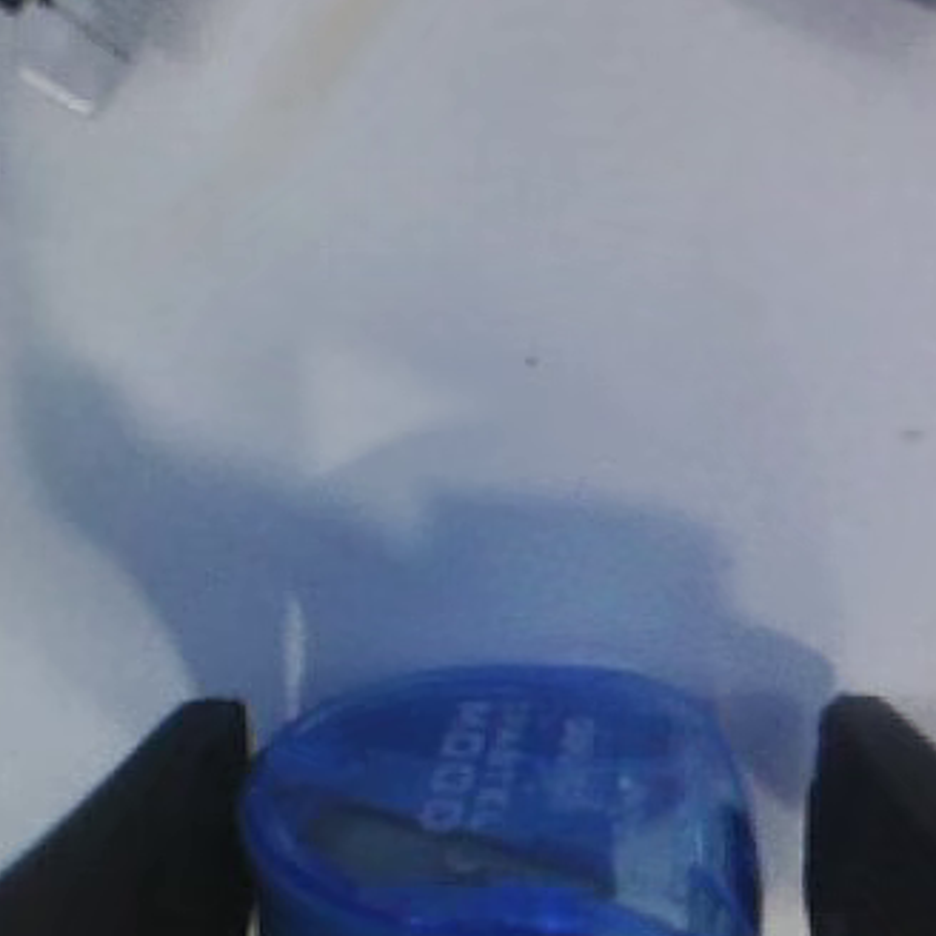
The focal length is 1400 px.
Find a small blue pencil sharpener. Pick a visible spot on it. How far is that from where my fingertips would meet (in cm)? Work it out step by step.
Where the fingertips would meet: at (530, 800), depth ≈ 12.0 cm
Small blue pencil sharpener: at (506, 854), depth ≈ 9.3 cm
Forward = object depth - fingertip depth = 9.3 - 12.0 = -2.7 cm
Right of the fingertips ≈ -0.2 cm
Down from the fingertips ≈ -0.4 cm
Straight-line distance = √(forward² + right² + down²) = √((-2.7)² + (-0.2)² + (-0.4)²) = 2.7 cm
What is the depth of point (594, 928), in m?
0.09
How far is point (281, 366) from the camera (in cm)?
11.5
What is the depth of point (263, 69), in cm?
10.7
